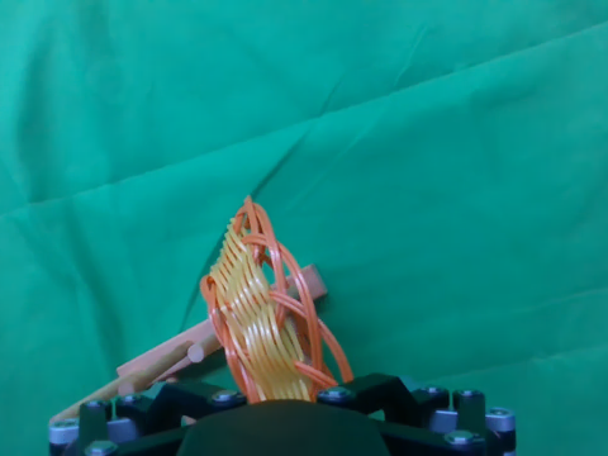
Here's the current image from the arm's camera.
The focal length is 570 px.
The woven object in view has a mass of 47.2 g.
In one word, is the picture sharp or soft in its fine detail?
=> Soft
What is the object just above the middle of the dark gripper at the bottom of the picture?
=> It is a woven, basket-like object made of orange and yellow strands.
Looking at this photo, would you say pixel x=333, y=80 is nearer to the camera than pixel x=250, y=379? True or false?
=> false
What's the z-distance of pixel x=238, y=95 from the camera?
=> 37.7 cm
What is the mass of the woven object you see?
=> 47.2 g
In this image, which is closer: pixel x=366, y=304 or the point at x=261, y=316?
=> the point at x=261, y=316
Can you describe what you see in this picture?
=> A black gripper is at the bottom edge by an orange and yellow woven object and some wooden-looking sticks, all on a creased green cloth.
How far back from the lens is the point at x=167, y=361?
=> 37.1 cm
